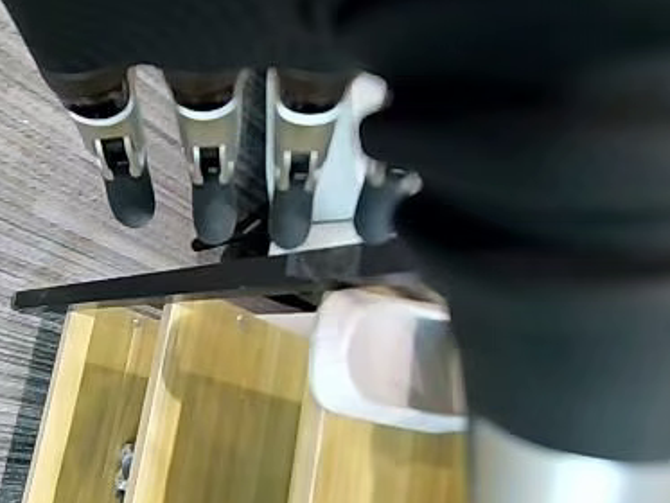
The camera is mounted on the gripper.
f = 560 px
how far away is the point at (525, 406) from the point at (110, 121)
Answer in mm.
The real-world distance between the point at (110, 121) and the point at (525, 406) is approximately 111 millimetres.
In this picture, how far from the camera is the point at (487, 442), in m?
The point at (487, 442) appears at a camera distance of 0.076 metres.
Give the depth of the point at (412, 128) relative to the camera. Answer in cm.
Relative to the camera, the point at (412, 128) sits at a depth of 6.2 centimetres.
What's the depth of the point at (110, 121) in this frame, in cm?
The distance from the camera to the point at (110, 121) is 13.2 centimetres.
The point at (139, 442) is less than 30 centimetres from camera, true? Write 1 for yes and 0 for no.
0
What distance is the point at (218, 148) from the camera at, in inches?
The point at (218, 148) has a depth from the camera of 5.9 inches.
